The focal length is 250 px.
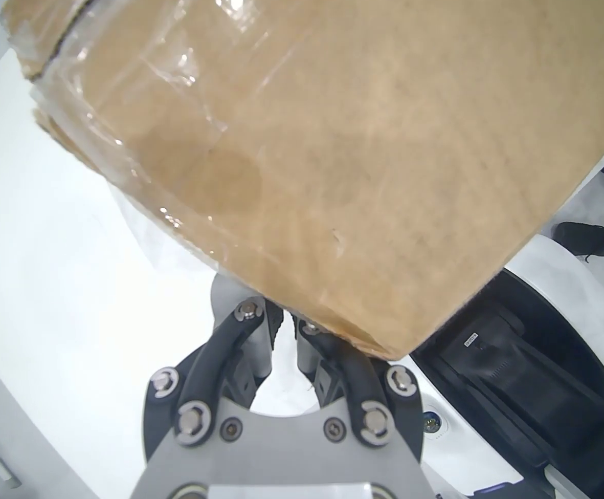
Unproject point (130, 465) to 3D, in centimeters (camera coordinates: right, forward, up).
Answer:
(-22.0, 27.3, -27.9)

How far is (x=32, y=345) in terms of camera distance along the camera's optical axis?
0.889ft

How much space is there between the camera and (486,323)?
0.629 metres

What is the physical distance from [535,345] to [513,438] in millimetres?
224

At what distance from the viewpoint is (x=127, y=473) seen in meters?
0.273

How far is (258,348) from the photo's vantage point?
0.294ft

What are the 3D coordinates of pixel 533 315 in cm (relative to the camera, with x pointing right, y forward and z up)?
(53.3, 55.6, -15.1)

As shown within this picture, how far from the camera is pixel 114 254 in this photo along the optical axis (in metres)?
0.265

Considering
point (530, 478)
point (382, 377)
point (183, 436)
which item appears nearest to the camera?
point (183, 436)

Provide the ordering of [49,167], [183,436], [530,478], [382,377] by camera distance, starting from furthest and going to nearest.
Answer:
[530,478] → [49,167] → [382,377] → [183,436]

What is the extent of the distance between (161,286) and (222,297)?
20.4cm

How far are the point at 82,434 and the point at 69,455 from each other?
4.8 centimetres

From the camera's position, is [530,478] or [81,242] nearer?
[81,242]

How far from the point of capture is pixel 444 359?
2.069 feet

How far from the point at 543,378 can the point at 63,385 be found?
2.956ft

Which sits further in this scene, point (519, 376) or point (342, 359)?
point (519, 376)

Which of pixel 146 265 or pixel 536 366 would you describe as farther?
pixel 536 366

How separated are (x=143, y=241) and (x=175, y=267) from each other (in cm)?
4.8

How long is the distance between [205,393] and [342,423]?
37 mm

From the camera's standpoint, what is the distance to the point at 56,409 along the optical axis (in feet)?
0.897

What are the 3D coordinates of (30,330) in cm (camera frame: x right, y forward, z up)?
(-35.3, 27.1, -10.4)

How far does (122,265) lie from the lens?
0.265 meters

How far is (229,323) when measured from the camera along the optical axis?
0.086m
